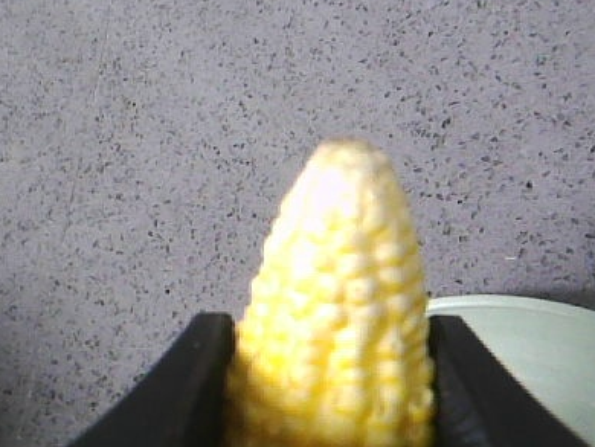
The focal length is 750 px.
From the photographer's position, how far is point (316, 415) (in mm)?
90

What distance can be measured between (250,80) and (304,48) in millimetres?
26

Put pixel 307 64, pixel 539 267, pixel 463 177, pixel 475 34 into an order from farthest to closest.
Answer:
1. pixel 307 64
2. pixel 475 34
3. pixel 463 177
4. pixel 539 267

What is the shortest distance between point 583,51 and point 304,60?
110 mm

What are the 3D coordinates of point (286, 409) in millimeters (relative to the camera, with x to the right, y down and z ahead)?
(-1, 22, 90)

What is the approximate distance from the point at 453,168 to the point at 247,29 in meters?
0.123

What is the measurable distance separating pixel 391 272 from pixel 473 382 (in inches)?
0.62

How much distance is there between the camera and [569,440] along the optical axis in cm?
7.8

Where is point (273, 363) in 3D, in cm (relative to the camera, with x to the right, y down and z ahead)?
(-0.3, 1.7, 9.6)

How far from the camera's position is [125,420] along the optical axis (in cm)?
8.1

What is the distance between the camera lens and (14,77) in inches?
15.10

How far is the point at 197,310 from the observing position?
0.932ft

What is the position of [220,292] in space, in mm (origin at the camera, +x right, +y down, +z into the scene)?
(-28, 25, 283)

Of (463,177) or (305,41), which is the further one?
(305,41)

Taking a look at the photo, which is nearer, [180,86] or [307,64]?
[307,64]

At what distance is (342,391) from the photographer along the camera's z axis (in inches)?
3.53

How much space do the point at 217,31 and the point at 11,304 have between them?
0.146 metres

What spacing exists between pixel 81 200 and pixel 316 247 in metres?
0.257

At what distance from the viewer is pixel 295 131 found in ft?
0.976

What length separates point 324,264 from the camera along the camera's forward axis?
92mm

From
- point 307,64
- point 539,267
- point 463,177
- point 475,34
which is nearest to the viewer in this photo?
point 539,267

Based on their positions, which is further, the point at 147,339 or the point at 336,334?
the point at 147,339

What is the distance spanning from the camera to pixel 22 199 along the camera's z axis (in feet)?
1.137
